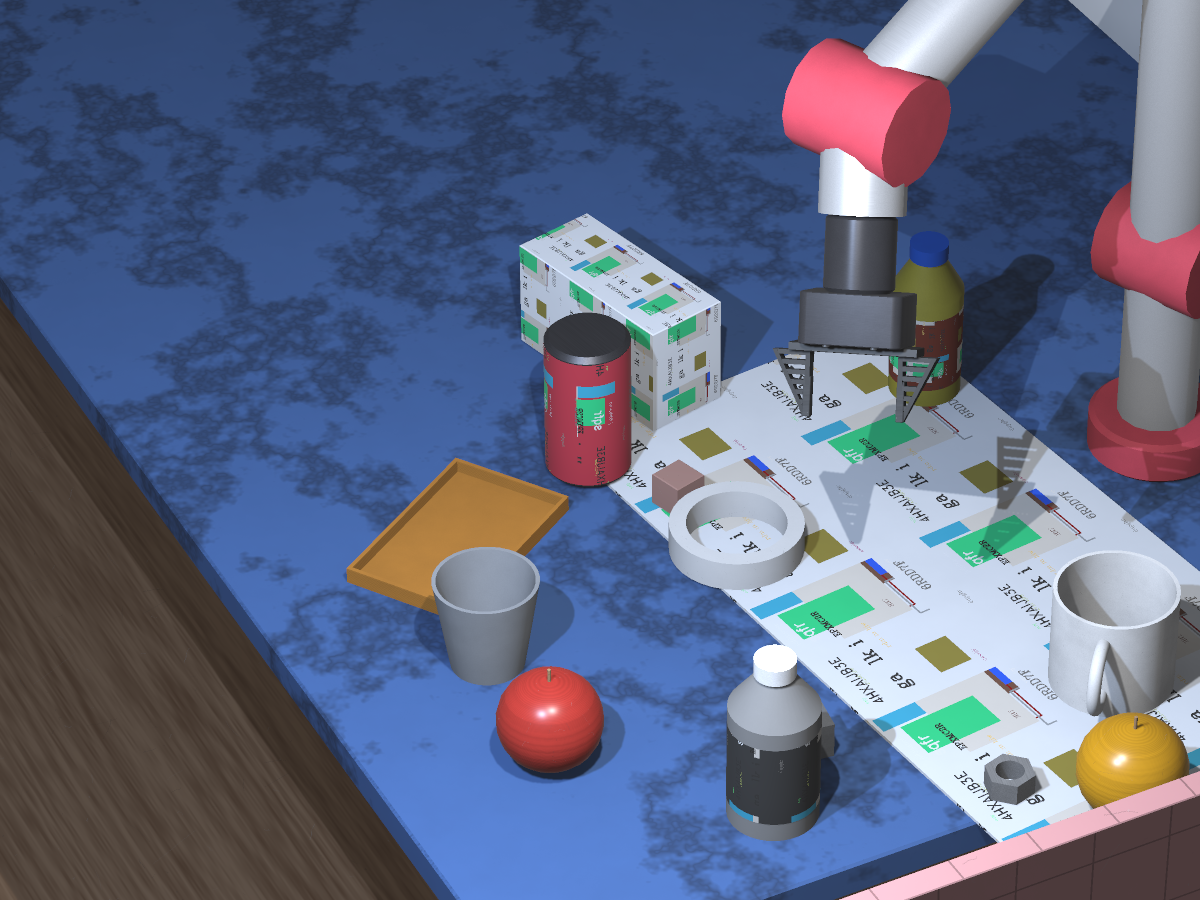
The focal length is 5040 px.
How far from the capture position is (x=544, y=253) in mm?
3920

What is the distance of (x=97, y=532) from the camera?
4.897m

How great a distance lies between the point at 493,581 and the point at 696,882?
0.313 m

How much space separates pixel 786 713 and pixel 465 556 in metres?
0.318

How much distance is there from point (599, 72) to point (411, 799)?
0.956 meters

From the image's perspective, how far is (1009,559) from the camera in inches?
147.85

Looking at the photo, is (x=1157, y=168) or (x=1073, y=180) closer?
(x=1157, y=168)

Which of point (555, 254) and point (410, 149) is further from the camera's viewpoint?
point (410, 149)

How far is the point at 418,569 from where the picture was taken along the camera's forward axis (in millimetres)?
3751

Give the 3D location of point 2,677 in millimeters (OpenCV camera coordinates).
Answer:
(-560, 213, 4721)

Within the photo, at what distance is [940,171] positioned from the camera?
417.7 centimetres

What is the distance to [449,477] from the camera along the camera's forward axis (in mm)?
3838

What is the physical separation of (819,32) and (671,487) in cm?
70.0

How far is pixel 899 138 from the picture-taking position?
342.5 cm

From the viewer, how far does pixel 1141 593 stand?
3644mm

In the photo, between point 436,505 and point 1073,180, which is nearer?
point 436,505

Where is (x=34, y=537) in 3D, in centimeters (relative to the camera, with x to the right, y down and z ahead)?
(-54.9, 8.5, 489.2)
